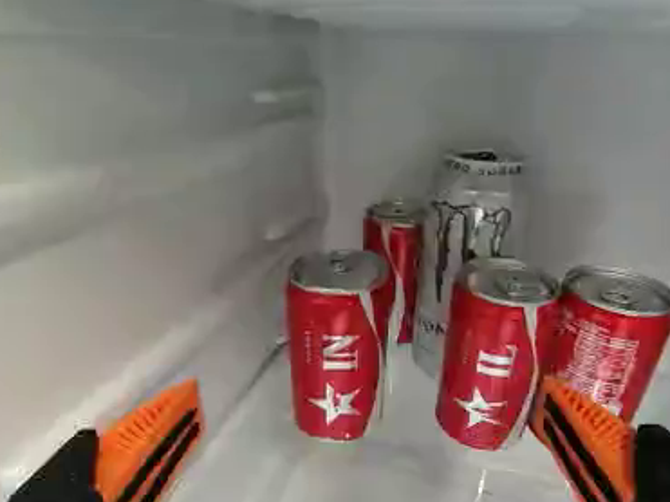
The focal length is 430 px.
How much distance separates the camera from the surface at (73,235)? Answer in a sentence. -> The surface at (73,235) sits about 16.0 cm away.
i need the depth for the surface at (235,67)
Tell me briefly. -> Roughly 23.5 cm from the viewpoint.
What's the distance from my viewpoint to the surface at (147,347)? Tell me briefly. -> Depth: 19.8 cm.
